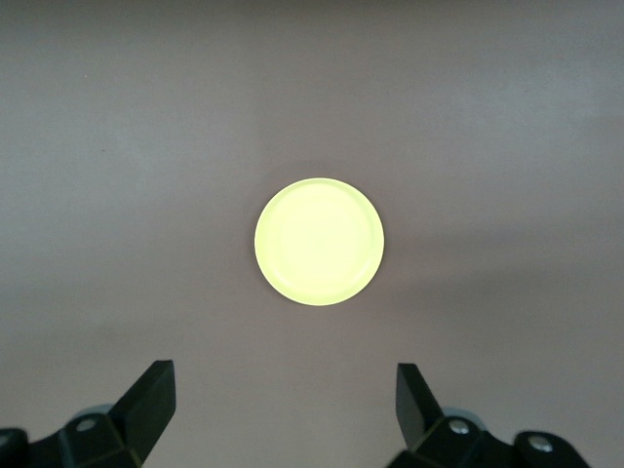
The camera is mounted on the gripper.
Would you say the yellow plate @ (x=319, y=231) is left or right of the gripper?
Easy: right.
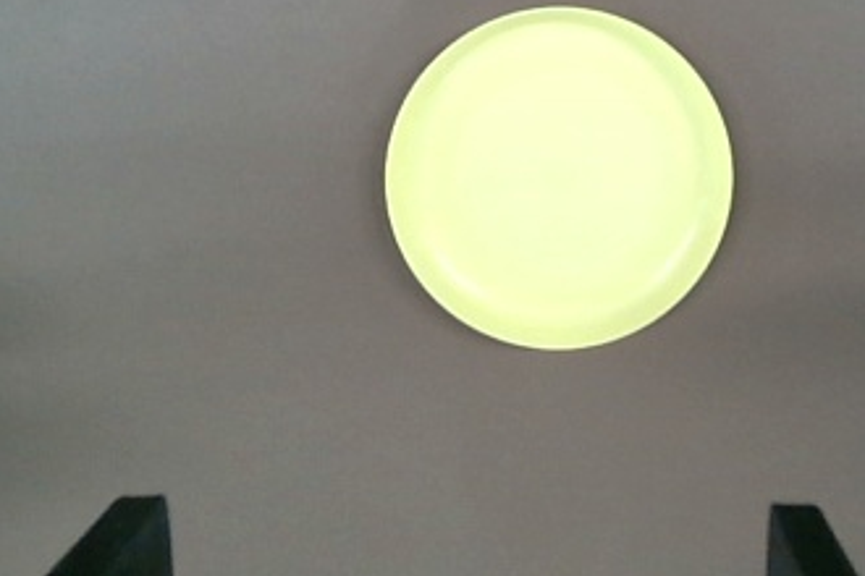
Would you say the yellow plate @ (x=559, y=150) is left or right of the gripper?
Easy: right.
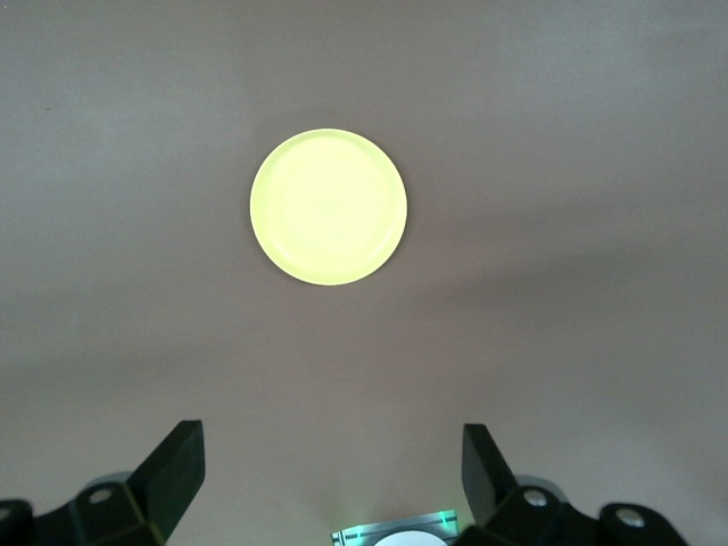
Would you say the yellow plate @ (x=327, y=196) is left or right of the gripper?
Easy: left.
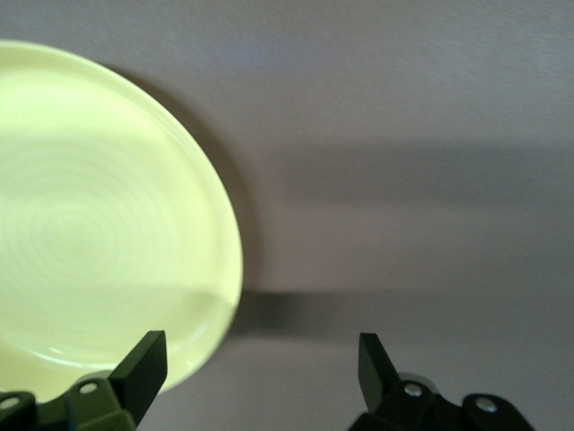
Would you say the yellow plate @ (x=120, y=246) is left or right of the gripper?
Easy: left.
